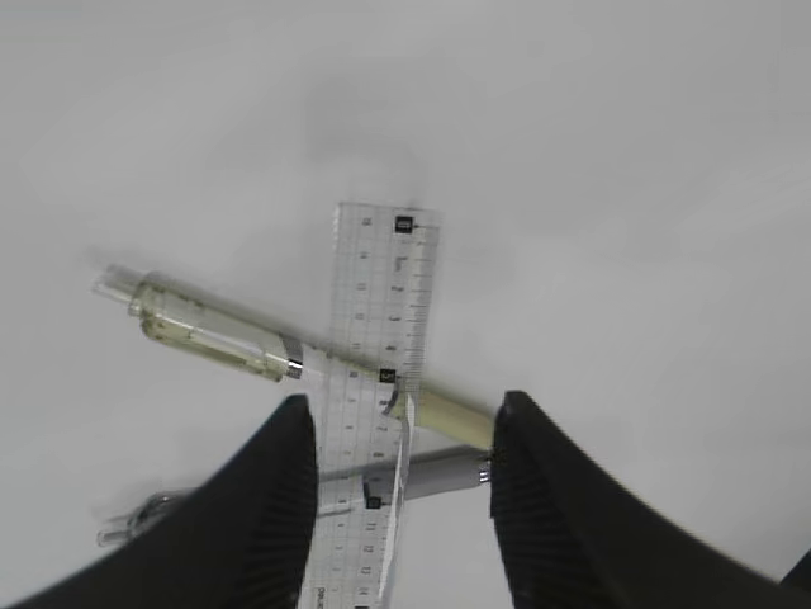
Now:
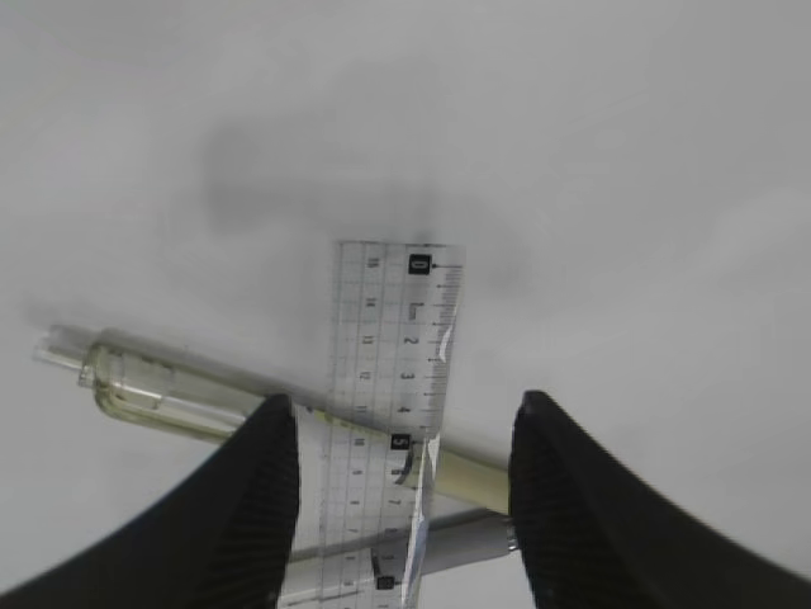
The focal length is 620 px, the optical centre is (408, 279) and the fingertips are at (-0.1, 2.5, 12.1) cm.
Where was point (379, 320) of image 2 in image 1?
[371, 270]
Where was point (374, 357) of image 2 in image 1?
[367, 301]
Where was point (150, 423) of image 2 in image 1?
[183, 348]
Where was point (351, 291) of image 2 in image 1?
[348, 245]
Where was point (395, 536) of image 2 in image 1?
[383, 459]
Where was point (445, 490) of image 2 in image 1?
[425, 423]
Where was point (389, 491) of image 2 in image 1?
[377, 419]
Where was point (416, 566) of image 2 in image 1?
[401, 496]
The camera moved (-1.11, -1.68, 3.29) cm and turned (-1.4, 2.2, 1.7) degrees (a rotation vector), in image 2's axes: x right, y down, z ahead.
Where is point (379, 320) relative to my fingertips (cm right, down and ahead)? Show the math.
In image 1: (371, 270)
Lens distortion: small
With the camera's turn undone = (371, 270) rotated by (1.4, -2.2, -1.7) degrees = (347, 256)
Parallax in y = 256 - 320 = -64 px
Pixels from centre = 256 - 279 = -23 px
Depth = (focal length · move down - pixels from centre · move ahead) / parallax = (620 · (-1.68) - (-23) · 3.29) / (-64) = (-1041.6 - (-75.67)) / (-64) = -965.93 / (-64) = 15.1 cm
Right of the camera = (x - centre x) · depth / focal length = (379 - 408) · 15.1 / 620 = -0.7 cm
Down from the camera = (y - centre y) · depth / focal length = (320 - 279) · 15.1 / 620 = 1.0 cm
Offset = (right, down, depth) - fingertips = (-0.7, 1.0, 15.1) - (-0.1, 2.5, 12.1) = (-0.6, -1.5, 3.0) cm
Between the fingers? no
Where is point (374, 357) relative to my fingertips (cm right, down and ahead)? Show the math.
In image 1: (367, 301)
Lens distortion: small
With the camera's turn undone = (367, 301) rotated by (1.4, -2.2, -1.7) degrees = (343, 287)
Parallax in y = 287 - 357 = -70 px
Pixels from centre = 287 - 279 = 8 px
Depth = (focal length · move down - pixels from centre · move ahead) / parallax = (620 · (-1.68) - 8 · 3.29) / (-70) = (-1041.6 - 26.32) / (-70) = -1067.92 / (-70) = 15.3 cm
Right of the camera = (x - centre x) · depth / focal length = (374 - 408) · 15.3 / 620 = -0.8 cm
Down from the camera = (y - centre y) · depth / focal length = (357 - 279) · 15.3 / 620 = 1.9 cm
Offset = (right, down, depth) - fingertips = (-0.8, 1.9, 15.3) - (-0.1, 2.5, 12.1) = (-0.7, -0.6, 3.2) cm
Between the fingers? no
